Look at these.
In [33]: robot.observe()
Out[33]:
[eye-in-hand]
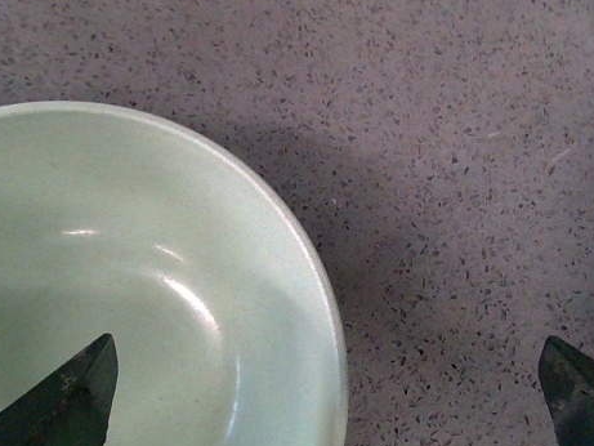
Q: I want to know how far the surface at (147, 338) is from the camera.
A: 16.5 cm
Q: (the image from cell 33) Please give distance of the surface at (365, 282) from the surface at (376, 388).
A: 3.6 cm
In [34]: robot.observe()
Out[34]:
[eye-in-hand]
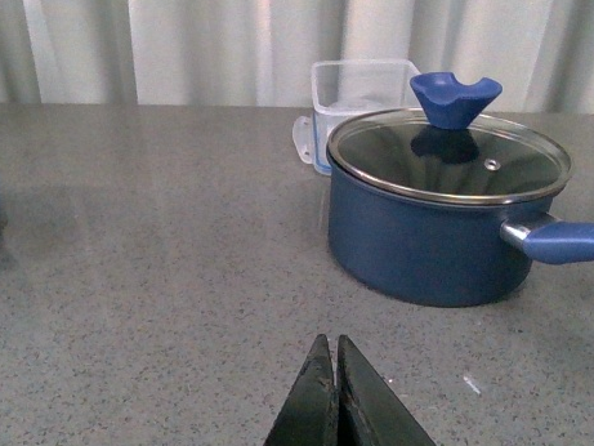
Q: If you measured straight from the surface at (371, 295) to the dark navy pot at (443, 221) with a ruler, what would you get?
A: 8.4 cm
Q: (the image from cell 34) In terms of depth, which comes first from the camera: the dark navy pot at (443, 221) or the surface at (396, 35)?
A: The dark navy pot at (443, 221)
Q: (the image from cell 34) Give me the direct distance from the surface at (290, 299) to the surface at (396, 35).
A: 47.8 cm
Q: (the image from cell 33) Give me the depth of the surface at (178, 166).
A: 13.2 cm
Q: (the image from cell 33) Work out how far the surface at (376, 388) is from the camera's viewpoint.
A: 17.2 cm
